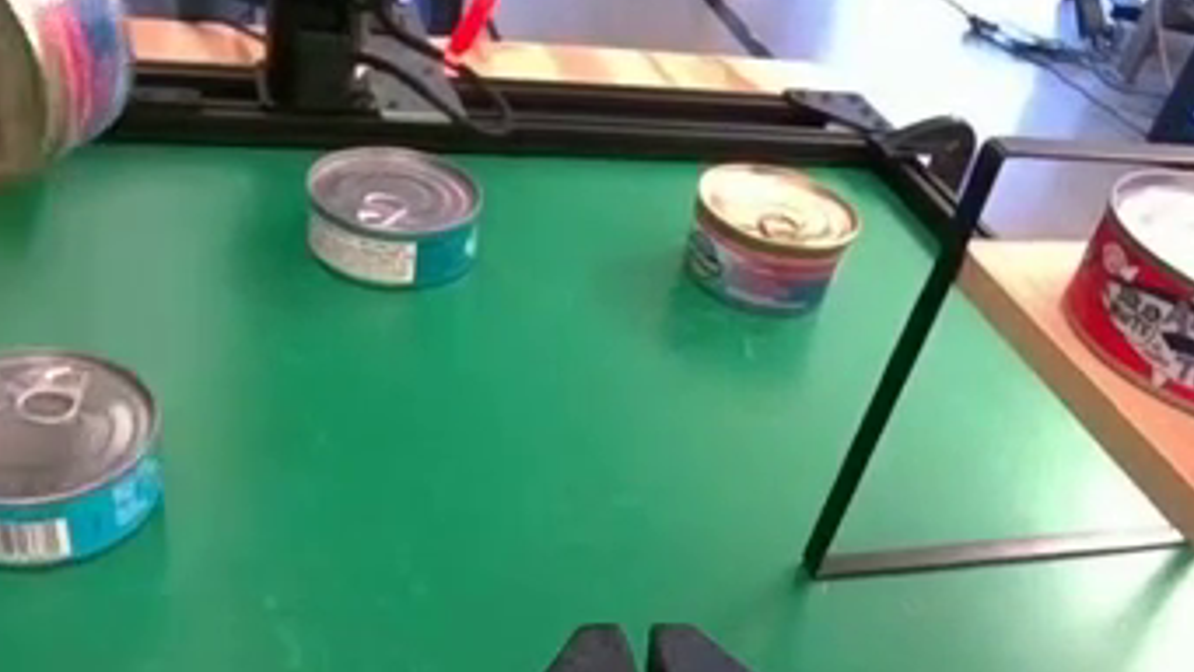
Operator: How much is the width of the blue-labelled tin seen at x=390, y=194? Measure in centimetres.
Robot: about 8.0 cm
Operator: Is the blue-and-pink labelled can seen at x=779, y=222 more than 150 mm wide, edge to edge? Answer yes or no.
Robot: no
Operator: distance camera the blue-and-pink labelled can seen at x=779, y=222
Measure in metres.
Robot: about 0.577 m
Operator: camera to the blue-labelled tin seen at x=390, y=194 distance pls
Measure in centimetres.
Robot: about 55.8 cm
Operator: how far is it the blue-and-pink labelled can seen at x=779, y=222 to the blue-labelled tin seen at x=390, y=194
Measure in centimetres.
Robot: about 19.4 cm
